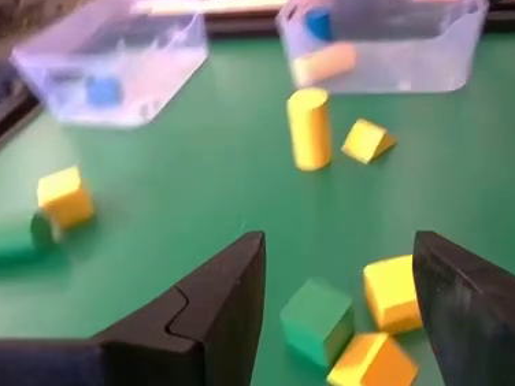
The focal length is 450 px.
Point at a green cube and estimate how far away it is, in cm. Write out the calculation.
Location: (318, 318)
Endpoints: (290, 300), (347, 342)
Size in pixels = sqrt((347 - 290)**2 + (342 - 300)**2) = 71 px
Real size ~ 3.9 cm
Depth = focal length * real size / size in pixels = 450 * 3.9 / 71 = 24.7 cm
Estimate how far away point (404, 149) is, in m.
0.387
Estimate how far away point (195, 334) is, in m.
0.059
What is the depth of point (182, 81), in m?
0.522
